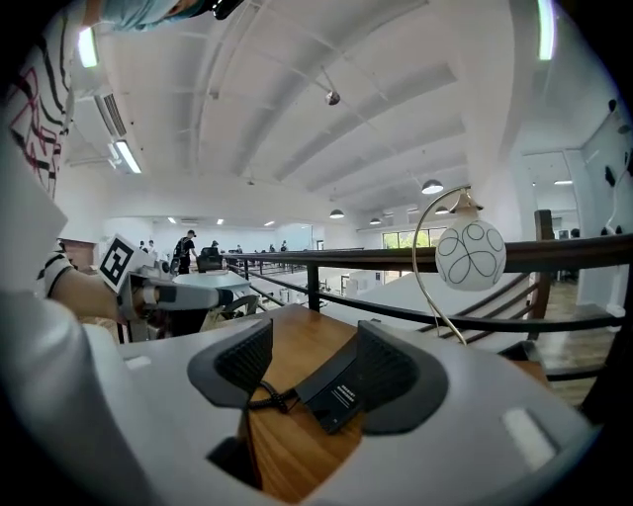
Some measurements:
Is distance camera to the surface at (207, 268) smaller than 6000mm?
yes
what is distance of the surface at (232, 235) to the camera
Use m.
4.942m
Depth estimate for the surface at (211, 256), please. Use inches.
99.7in
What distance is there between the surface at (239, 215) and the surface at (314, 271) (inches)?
174.2in
